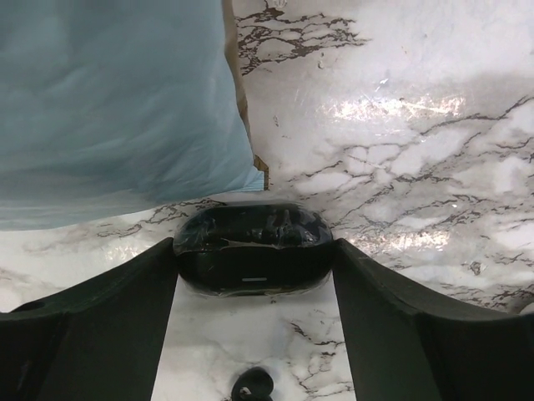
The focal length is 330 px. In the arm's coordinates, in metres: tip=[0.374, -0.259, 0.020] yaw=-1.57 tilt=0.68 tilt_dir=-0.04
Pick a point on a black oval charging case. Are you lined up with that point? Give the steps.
Black oval charging case: at (249, 250)
Going straight down, the gripper lands at: (255, 245)
Offset right in the picture ~ -0.002 m
Offset up in the picture ~ 0.004 m
Picture right, in the arm's axes = (cos(yaw), sin(yaw)) = (cos(-1.57), sin(-1.57)) = (0.001, -1.000)
Picture up, in the arm's axes = (-sin(yaw), cos(yaw)) = (1.000, 0.001)
Move = offset right * picture right + offset up * picture up = -0.002 * (0.001, -1.000) + 0.004 * (1.000, 0.001) = (0.004, 0.002) m
Goal = tip + move = (0.374, -0.259) + (0.004, 0.002) = (0.378, -0.257) m
Distance to move = sqrt(0.004**2 + 0.002**2) = 0.004 m
Lined up (within 0.02 m)? 0.004 < 0.02, so yes
